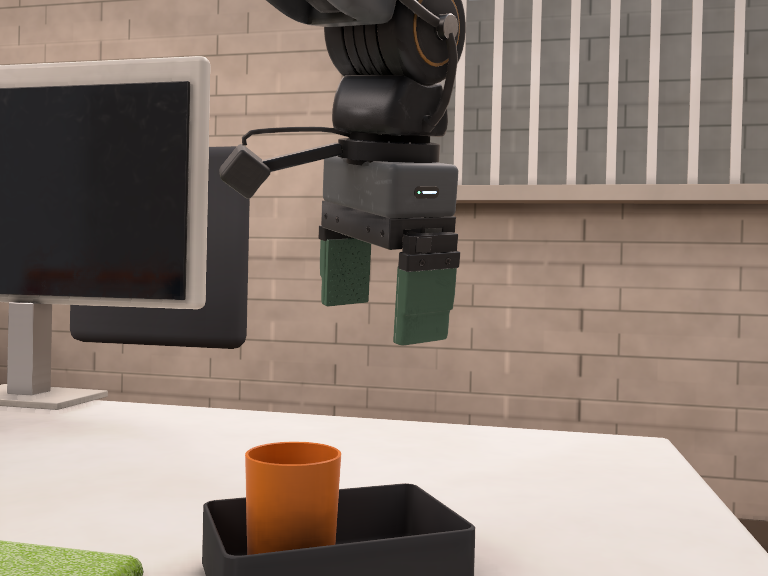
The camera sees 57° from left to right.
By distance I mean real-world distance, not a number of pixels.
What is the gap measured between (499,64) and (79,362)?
2298 mm

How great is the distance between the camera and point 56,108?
47.20 inches

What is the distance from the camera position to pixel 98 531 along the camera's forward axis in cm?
61.3

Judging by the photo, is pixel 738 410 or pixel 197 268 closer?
pixel 197 268

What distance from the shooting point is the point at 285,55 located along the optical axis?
3.050 metres

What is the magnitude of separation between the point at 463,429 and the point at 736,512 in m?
2.122

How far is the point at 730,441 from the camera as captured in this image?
2686 millimetres

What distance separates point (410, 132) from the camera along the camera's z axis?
44.9 cm

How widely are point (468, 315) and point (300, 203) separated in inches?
34.27

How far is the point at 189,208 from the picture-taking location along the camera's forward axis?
115.6 cm

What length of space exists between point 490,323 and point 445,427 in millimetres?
1820

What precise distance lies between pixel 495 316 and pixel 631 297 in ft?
1.756

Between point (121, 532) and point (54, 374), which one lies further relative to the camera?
point (54, 374)

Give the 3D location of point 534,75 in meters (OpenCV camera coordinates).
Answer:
(0.588, -0.830, 2.737)

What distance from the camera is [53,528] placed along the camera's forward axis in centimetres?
61.7

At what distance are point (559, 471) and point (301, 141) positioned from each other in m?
2.420

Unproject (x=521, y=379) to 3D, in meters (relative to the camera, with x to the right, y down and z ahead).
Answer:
(0.559, 0.372, 2.848)

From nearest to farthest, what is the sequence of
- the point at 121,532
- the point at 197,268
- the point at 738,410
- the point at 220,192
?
the point at 121,532 < the point at 197,268 < the point at 220,192 < the point at 738,410

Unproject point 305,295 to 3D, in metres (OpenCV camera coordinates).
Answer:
(-0.340, 0.032, 3.037)

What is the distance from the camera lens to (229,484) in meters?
0.761

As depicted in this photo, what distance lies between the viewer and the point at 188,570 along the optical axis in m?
0.536

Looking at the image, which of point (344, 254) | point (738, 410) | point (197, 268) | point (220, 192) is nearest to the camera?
point (344, 254)

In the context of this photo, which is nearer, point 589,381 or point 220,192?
point 220,192
